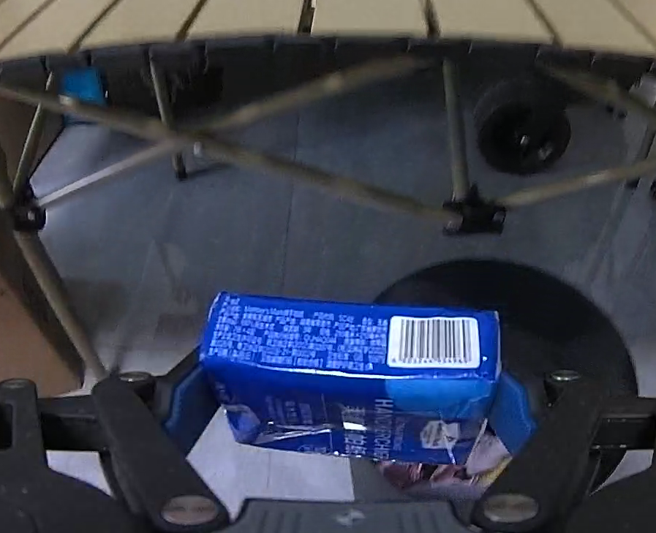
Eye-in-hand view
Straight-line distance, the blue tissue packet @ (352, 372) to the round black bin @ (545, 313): 370 mm.
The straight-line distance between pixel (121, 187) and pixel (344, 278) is 465 mm.
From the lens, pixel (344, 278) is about 794 mm away.
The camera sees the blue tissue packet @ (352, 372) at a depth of 122 mm.
